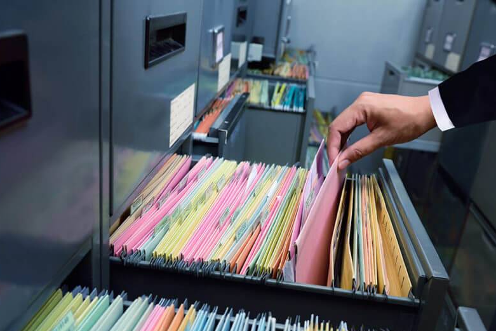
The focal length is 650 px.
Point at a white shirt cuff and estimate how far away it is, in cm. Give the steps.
Position in the image: (439, 110)
Endpoints: (432, 89), (446, 130)
Size in the image = √((446 - 432)² + (130 - 89)²) = 43 px
Actual size ≈ 8.0 cm
Depth = focal length · actual size / size in the image = 650 · 8.0 / 43 = 120.9 cm
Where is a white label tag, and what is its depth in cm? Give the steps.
Position in the image: (181, 114)
Endpoints: (171, 147), (193, 84)
Size in the image = √((193 - 171)² + (147 - 84)²) = 67 px
Actual size ≈ 13.2 cm
Depth = focal length · actual size / size in the image = 650 · 13.2 / 67 = 128.1 cm
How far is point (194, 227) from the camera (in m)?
1.080
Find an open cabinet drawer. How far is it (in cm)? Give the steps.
Position in the image: (310, 295)
Endpoints: (112, 288), (445, 274)
Size in the image = √((445 - 112)² + (288 - 274)²) = 333 px
Actual size ≈ 50.6 cm
Depth = focal length · actual size / size in the image = 650 · 50.6 / 333 = 98.8 cm
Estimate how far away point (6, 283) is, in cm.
72.1
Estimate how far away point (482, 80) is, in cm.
117.3
